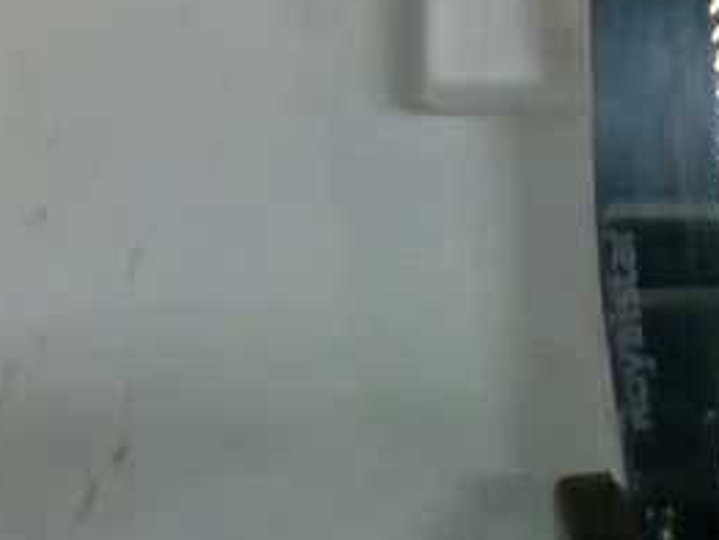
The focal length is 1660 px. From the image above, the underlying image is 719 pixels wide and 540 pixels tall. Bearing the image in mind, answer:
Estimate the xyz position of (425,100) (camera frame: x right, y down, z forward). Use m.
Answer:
(0.009, -0.023, 0.230)

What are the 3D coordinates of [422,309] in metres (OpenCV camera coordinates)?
(0.009, 0.005, 0.228)

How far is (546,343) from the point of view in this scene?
0.225m

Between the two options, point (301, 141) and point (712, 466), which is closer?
point (712, 466)

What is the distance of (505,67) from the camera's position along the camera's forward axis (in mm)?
215

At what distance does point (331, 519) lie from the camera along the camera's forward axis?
0.747 feet

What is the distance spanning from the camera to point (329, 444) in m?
0.228

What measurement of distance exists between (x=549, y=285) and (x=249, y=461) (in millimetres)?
48

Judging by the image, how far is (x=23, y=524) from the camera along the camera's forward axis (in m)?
0.235

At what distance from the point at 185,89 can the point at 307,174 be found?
2.1cm

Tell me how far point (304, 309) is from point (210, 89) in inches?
1.33

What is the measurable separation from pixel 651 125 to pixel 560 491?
0.141 ft

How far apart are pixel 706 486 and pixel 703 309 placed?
20mm

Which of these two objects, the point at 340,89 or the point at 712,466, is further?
the point at 340,89

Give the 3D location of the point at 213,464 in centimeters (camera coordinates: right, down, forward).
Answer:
(-2.0, 2.7, 23.1)

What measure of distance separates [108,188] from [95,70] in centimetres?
1.7

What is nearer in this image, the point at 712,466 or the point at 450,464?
the point at 712,466

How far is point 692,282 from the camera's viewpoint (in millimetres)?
179

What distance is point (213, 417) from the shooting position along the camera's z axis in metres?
0.231

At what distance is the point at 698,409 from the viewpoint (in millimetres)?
182

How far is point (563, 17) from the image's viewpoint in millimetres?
213
